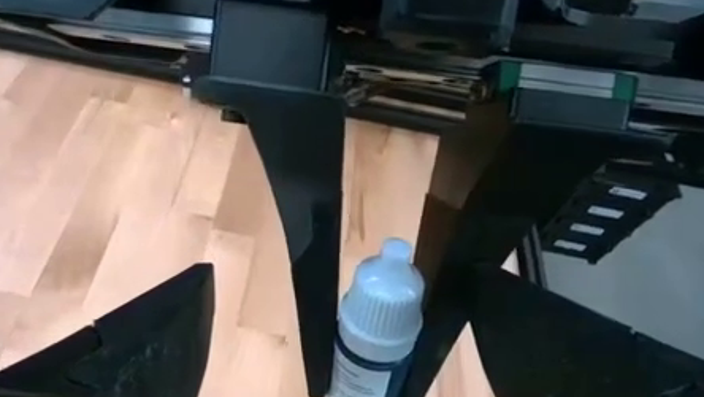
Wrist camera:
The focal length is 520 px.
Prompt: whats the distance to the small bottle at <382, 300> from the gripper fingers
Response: 0.4 inches

